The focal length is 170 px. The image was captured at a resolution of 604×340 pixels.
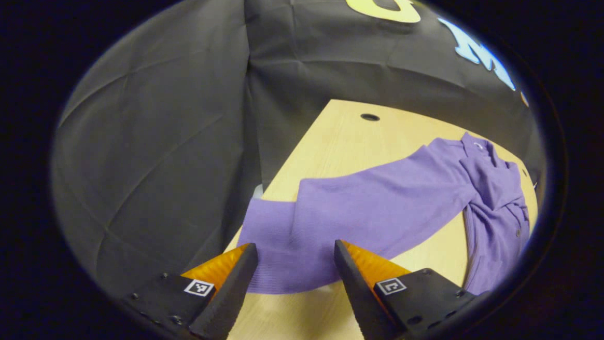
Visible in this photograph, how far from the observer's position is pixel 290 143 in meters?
0.894

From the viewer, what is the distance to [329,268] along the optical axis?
136 millimetres

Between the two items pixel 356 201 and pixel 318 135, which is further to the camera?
pixel 318 135

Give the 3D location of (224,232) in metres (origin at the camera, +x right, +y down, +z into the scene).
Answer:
(-0.413, 0.376, 0.762)

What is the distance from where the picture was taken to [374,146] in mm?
315

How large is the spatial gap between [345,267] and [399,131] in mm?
387

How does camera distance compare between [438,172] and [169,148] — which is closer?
[438,172]

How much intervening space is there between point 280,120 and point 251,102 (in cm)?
20.3

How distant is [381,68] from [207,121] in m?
0.707

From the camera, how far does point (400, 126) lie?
1.255 ft

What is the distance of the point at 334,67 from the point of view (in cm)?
51.9

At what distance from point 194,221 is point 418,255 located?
751 mm

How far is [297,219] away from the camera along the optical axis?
0.179 meters

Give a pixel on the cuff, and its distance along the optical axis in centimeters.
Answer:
[281,255], 14.8 centimeters

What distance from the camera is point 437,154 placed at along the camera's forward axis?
0.263 m

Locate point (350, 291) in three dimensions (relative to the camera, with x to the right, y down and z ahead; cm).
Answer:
(3.4, 9.4, 8.1)

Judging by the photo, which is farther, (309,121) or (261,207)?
(309,121)

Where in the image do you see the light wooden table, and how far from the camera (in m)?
(349, 136), 0.352 m

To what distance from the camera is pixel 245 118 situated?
30.89 inches
